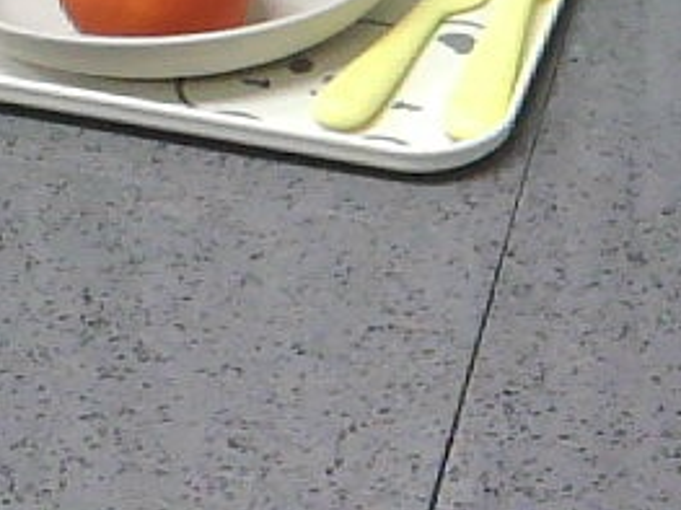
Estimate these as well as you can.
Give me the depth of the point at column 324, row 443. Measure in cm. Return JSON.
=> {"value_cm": 34.5}
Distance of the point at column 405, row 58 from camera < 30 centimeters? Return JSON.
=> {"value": false}
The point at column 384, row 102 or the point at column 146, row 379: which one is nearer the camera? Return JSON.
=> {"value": "point at column 146, row 379"}
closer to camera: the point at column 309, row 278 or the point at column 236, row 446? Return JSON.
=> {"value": "point at column 236, row 446"}
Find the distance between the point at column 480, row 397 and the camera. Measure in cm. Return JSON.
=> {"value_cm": 35.7}
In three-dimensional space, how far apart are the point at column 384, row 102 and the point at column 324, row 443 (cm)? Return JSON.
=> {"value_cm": 16.6}
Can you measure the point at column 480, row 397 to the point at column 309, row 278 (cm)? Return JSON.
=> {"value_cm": 7.4}
